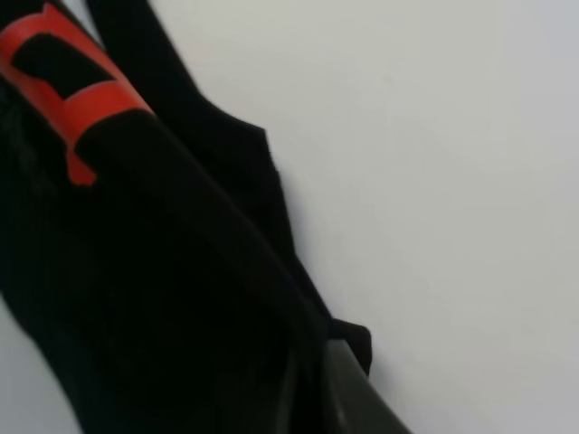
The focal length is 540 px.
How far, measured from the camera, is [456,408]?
271mm

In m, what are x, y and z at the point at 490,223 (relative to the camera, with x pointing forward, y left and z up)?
(0.285, -0.105, -0.002)

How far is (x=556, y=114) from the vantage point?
11.76 inches

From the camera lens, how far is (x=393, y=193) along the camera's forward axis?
27.5cm

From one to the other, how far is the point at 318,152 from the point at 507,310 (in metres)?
0.127

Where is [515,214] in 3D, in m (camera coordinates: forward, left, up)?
(0.288, -0.119, 0.003)

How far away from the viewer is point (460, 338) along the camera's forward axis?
0.276 meters

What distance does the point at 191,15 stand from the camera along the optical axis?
0.263m

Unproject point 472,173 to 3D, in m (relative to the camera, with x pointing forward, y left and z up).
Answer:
(0.285, -0.096, 0.025)

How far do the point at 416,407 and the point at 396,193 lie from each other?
4.12 inches

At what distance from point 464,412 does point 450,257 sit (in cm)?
7.7

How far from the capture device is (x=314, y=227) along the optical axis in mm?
265

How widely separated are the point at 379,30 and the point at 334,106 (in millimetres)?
48

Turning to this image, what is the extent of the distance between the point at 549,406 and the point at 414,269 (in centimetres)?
10.0

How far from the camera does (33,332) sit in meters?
0.233

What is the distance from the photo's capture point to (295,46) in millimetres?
272

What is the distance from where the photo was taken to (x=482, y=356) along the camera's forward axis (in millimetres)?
277

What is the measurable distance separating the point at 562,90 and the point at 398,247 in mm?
129
